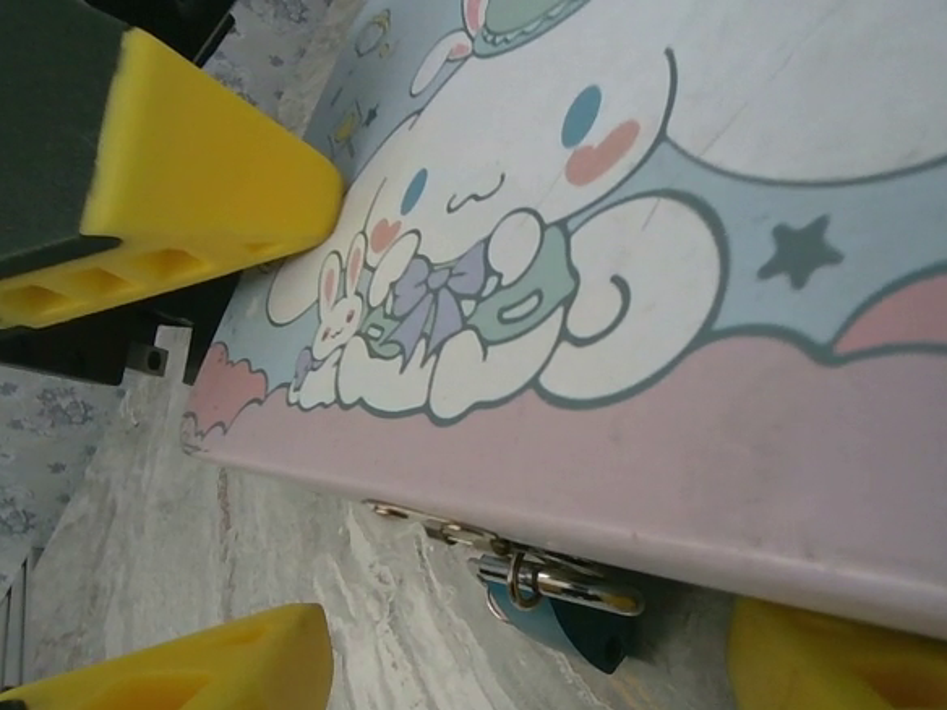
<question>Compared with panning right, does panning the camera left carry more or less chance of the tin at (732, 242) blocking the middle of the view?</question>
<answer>Less</answer>
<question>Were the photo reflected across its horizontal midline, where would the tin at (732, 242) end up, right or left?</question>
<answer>Right</answer>
